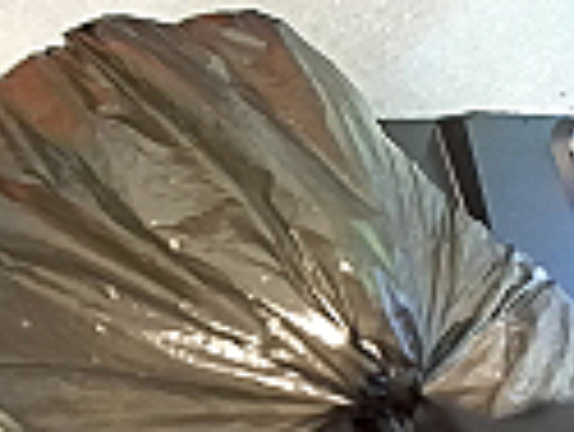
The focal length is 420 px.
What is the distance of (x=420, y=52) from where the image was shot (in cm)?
88.7

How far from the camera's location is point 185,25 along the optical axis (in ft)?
0.634

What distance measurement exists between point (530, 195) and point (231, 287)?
1.677ft

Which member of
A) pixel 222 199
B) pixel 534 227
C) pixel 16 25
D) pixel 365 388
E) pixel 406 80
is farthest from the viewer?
pixel 406 80

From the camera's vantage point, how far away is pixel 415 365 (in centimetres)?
12.2

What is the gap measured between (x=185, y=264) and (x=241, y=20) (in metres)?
0.119

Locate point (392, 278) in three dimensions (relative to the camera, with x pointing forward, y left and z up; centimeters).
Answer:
(12.8, -3.3, -1.9)

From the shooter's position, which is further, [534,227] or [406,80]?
[406,80]

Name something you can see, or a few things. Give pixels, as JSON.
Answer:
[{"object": "trash bag", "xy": [176, 232]}]

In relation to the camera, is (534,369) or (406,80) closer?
(534,369)

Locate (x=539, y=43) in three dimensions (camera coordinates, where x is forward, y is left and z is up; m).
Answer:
(0.964, -0.603, 0.412)

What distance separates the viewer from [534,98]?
3.076 feet

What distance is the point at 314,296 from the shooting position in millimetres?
123

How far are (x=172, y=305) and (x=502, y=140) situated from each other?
0.527 meters

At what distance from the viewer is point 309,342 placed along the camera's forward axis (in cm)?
12.1

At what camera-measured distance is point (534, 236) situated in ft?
1.646

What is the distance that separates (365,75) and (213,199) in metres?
0.786

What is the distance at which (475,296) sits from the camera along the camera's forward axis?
142 mm
